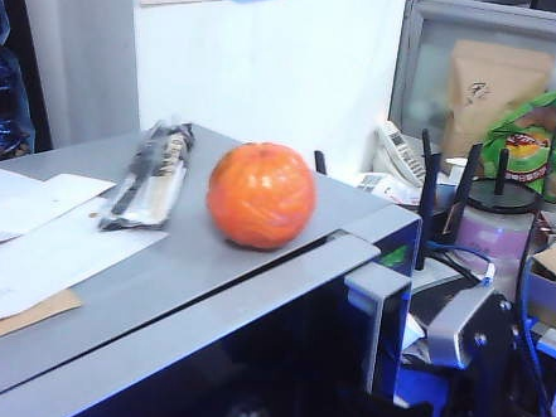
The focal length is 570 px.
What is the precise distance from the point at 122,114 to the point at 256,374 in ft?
1.701

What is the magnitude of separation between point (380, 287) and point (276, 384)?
0.308 feet

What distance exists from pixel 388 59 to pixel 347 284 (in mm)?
822

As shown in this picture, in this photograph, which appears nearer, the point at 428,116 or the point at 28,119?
the point at 28,119

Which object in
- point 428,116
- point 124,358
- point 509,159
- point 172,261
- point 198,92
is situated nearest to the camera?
point 124,358

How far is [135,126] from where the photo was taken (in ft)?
2.514

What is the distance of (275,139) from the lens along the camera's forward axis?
0.965 meters

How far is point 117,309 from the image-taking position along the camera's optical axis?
339 millimetres

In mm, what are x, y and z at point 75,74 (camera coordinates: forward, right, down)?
(845, -295, -195)

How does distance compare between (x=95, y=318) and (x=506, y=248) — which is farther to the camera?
(x=506, y=248)

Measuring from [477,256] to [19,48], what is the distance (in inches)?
27.02

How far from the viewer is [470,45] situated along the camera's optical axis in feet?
3.691

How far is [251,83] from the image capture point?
2.871 feet

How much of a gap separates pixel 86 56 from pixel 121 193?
420 mm

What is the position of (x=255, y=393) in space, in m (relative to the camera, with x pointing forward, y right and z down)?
(0.368, -0.014, 0.117)

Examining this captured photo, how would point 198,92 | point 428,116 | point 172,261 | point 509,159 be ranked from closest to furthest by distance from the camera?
point 172,261 → point 198,92 → point 509,159 → point 428,116

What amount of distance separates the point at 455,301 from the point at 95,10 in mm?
622

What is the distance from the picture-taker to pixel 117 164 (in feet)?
1.748

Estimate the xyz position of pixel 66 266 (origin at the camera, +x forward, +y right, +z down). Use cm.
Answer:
(37.3, -13.4, 3.7)

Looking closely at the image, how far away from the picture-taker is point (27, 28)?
2.247 feet

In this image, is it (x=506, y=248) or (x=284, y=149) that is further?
(x=506, y=248)

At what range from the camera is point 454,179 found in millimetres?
958

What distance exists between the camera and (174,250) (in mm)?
403
